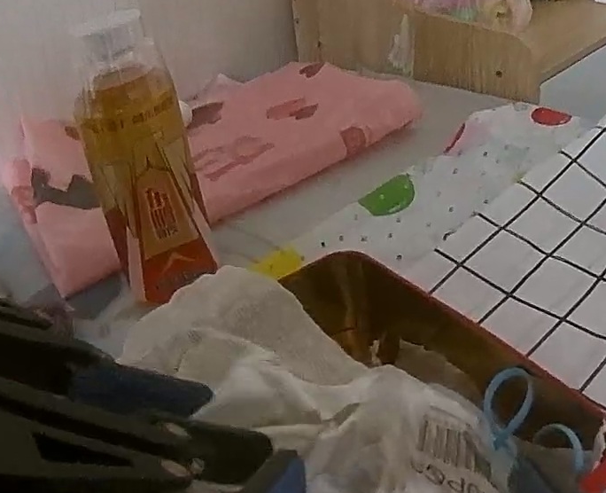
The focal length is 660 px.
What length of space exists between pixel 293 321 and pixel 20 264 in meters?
0.328

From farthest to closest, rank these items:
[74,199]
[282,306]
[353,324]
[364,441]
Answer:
[74,199]
[353,324]
[282,306]
[364,441]

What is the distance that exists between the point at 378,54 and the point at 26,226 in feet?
1.397

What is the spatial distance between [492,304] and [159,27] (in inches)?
20.99

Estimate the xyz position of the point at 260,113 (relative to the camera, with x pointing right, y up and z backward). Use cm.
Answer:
(-4.5, 13.6, -67.0)

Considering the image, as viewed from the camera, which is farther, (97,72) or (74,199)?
(74,199)

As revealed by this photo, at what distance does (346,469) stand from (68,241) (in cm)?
36.0

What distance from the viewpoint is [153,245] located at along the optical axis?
425 millimetres

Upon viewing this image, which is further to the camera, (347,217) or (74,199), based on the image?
(74,199)

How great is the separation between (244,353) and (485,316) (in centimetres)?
17.1

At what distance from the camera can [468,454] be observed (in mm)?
208

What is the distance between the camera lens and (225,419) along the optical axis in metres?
0.236

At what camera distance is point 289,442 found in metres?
0.226

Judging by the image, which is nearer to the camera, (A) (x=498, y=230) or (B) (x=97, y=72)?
(B) (x=97, y=72)

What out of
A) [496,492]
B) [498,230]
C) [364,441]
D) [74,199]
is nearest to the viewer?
[496,492]

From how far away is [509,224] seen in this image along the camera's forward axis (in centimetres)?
44.7

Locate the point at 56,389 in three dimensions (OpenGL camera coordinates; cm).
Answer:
(-7.6, -4.1, -18.7)

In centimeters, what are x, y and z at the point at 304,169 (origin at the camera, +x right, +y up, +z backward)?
(0.0, 6.5, -55.8)

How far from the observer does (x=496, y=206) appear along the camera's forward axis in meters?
0.462

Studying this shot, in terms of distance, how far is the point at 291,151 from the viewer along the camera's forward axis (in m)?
0.564

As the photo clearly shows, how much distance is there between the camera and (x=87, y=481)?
12.6 cm

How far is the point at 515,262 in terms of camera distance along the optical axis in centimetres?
42.0

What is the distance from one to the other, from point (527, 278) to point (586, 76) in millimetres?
442
